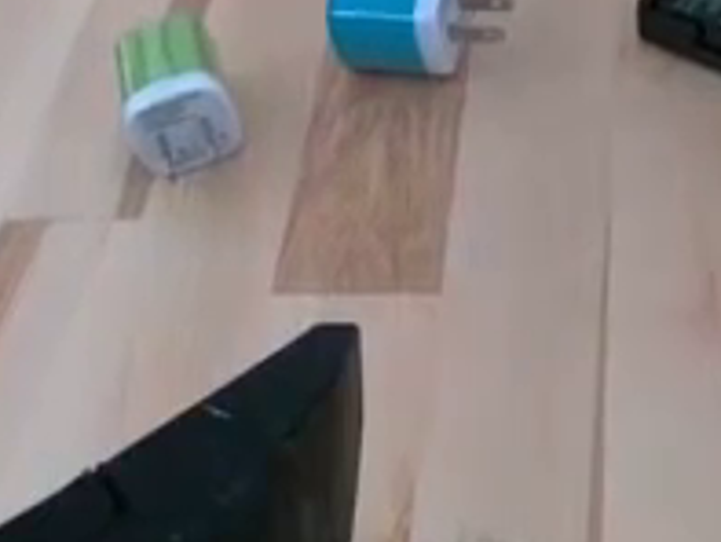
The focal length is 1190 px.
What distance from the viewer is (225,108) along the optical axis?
0.340 meters

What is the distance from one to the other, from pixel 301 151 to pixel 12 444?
0.361ft

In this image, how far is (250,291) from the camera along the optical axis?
0.326 meters

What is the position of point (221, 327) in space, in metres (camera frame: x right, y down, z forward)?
(-0.035, 0.014, 0.321)

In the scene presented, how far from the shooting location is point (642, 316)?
29.3cm

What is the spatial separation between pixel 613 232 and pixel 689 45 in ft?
0.210

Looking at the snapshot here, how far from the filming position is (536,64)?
0.348 m

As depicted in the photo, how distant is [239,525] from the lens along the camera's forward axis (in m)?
0.075

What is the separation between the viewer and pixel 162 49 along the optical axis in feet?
1.126

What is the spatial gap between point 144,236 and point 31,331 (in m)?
0.039

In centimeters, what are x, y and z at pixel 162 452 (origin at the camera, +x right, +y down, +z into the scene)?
(-1.3, 1.2, 8.2)

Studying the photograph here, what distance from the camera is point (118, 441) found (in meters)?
0.310

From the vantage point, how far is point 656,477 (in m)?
0.269

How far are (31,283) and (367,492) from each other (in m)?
0.120

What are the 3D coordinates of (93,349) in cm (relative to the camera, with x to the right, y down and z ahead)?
(-6.9, 2.0, 32.7)

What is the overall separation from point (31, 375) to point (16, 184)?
6.9cm

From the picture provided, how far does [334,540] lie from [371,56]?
0.266 meters

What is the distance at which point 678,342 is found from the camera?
0.940 feet
